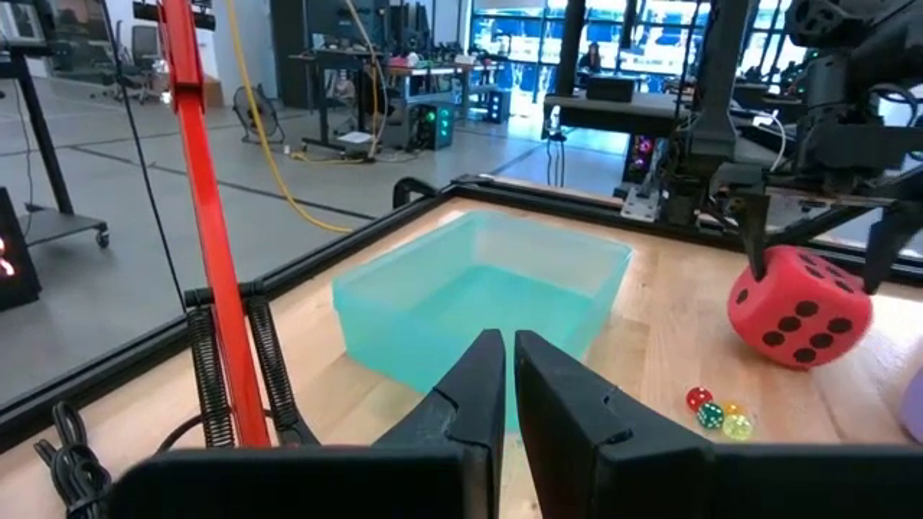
Q: Pulling the red die at (799, 315) toward the side edge of the photo it's closest to: left or right?
A: Right
Q: Would cropping away the right half of the photo leave the red die at (799, 315) in it?
A: No
